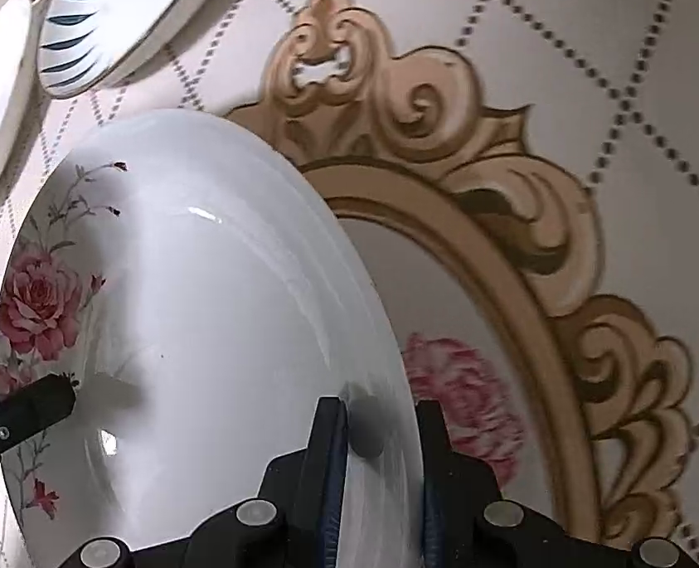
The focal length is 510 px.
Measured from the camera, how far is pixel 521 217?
5.31 inches

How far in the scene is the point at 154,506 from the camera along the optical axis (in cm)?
17.4

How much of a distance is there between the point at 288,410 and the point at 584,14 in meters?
0.148

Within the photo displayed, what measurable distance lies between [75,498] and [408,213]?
184 millimetres

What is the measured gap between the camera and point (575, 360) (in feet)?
0.406

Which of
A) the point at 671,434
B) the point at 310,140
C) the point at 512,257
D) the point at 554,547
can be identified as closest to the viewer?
the point at 554,547

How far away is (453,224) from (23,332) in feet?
0.585

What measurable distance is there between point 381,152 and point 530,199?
0.164ft

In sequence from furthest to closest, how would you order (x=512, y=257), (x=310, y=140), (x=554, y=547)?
(x=310, y=140) > (x=512, y=257) > (x=554, y=547)

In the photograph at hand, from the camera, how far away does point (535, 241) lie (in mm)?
132

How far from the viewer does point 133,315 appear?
17.8 centimetres

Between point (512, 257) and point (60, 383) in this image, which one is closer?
point (512, 257)

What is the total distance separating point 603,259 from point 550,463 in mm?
56

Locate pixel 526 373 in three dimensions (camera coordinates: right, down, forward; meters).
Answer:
(0.047, 0.024, 0.130)

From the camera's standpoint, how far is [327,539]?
0.249 feet

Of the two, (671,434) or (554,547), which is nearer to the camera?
(554,547)

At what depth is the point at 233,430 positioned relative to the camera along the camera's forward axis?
0.153 meters

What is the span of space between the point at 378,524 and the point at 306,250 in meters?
0.066

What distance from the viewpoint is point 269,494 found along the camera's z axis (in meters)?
0.085

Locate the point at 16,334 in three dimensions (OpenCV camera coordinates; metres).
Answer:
(-0.143, 0.021, 0.186)

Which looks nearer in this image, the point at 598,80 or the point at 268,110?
the point at 598,80

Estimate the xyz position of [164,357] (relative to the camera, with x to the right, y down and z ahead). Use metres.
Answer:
(-0.065, 0.026, 0.171)

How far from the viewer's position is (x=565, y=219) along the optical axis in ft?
0.423
